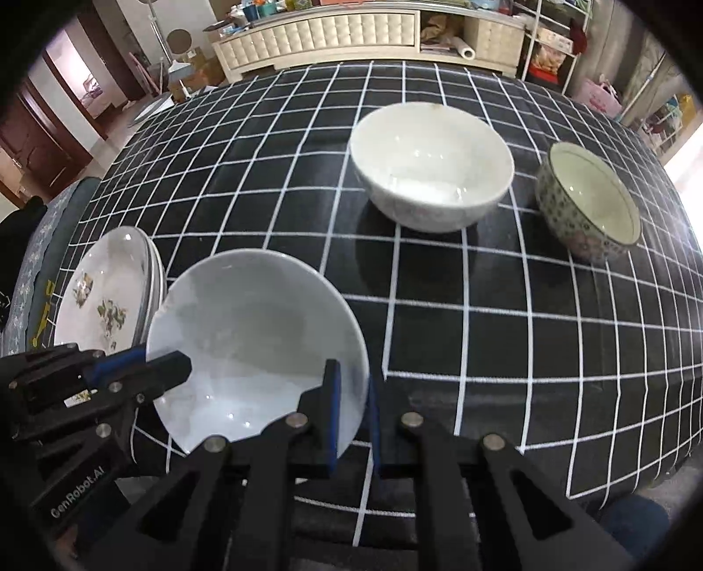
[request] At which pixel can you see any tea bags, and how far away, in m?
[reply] no tea bags in this image
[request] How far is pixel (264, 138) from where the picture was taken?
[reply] roughly 0.239m
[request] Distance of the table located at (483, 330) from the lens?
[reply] roughly 0.152m
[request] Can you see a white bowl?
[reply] yes
